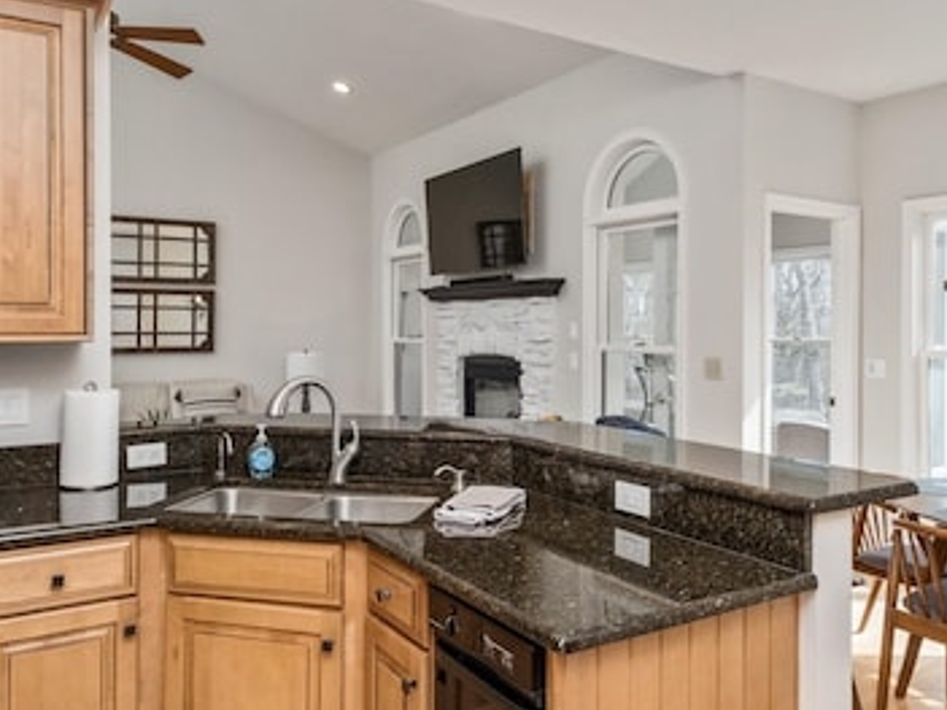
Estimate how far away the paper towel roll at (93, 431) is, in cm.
258.2
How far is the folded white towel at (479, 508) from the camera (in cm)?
225.0
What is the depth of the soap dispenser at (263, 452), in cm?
277.3
